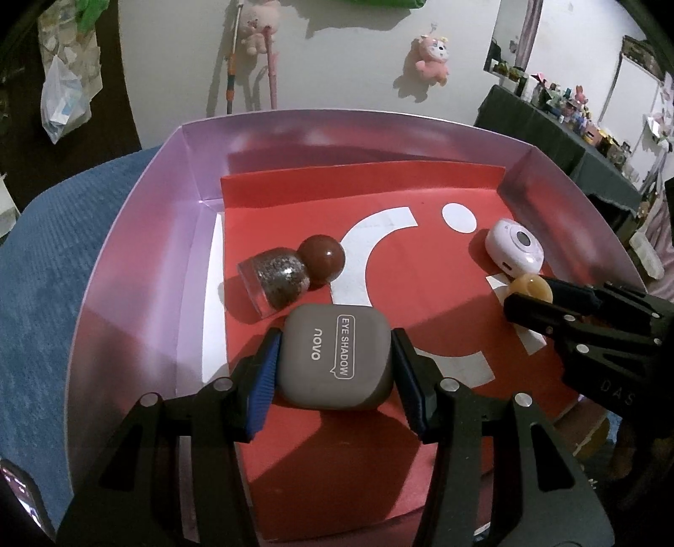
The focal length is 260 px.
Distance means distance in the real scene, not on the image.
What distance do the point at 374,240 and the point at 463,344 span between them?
88 millimetres

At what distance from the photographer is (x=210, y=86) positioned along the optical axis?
859 mm

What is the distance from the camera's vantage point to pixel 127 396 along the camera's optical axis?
6.7cm

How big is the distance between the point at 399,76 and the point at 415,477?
1334mm

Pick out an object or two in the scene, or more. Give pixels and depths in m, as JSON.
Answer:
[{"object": "glitter bottle", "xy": [276, 276], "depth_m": 0.119}, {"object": "pink box", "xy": [139, 269], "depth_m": 0.095}, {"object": "grey eyeshadow case", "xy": [335, 356], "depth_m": 0.100}]

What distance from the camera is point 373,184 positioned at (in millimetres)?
193

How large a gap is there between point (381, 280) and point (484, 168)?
15.8cm

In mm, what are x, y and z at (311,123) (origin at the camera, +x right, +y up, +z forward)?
(-15, 98, 156)

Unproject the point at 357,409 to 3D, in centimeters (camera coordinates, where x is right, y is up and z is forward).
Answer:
(0.9, -5.7, 9.5)

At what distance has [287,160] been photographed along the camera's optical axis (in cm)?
17.4

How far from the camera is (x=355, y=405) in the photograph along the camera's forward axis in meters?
0.092

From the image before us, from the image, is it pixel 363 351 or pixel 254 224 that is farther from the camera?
pixel 254 224

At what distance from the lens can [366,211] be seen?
0.187 metres

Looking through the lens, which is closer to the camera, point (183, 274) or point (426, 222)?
point (183, 274)

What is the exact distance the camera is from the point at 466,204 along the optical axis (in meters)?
0.205

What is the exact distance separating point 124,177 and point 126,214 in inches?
8.12

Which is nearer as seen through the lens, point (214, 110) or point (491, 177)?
point (491, 177)

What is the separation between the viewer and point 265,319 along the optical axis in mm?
132
